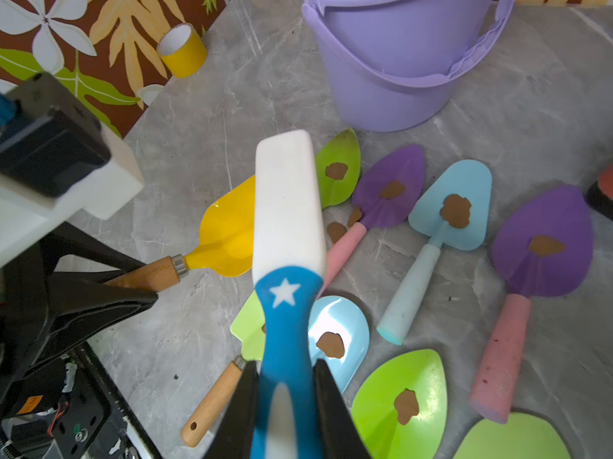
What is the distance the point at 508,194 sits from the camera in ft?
0.988

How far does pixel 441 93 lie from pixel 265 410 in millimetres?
347

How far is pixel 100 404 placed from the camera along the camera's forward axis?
0.309 meters

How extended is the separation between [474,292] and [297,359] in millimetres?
254

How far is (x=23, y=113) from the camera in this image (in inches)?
3.12

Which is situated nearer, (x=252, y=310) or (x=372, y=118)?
(x=252, y=310)

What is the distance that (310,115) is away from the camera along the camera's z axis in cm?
40.7

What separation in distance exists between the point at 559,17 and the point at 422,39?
27.8 cm

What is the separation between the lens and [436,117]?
0.355 meters

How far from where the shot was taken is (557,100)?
0.327 m

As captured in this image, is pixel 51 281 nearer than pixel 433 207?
Yes

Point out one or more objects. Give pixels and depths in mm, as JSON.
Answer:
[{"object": "white-headed brush", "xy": [287, 207], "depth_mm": 126}]

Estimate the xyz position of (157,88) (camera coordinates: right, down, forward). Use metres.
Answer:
(-0.352, -0.310, 0.572)

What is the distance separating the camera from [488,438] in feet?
0.750

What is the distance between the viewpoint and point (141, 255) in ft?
1.272

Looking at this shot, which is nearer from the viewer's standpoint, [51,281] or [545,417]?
[51,281]

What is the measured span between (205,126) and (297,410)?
18.99 inches

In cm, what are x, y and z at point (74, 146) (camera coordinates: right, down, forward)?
(-8.7, -2.9, 8.8)
